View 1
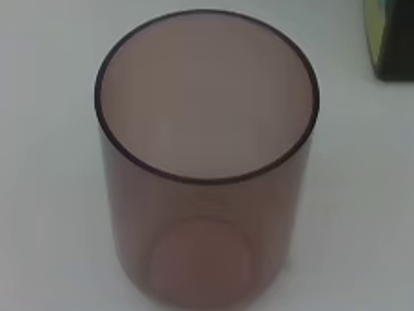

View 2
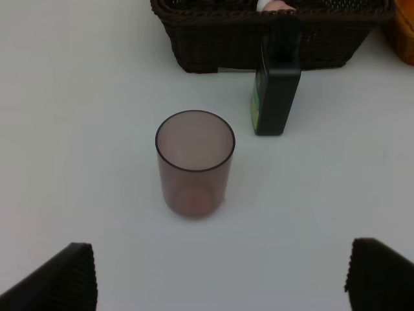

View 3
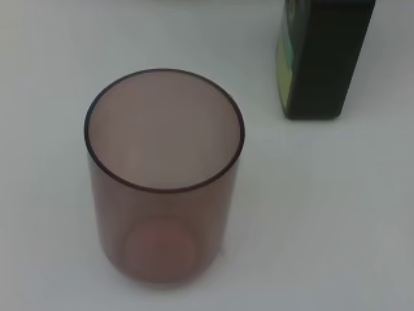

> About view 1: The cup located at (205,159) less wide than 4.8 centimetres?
no
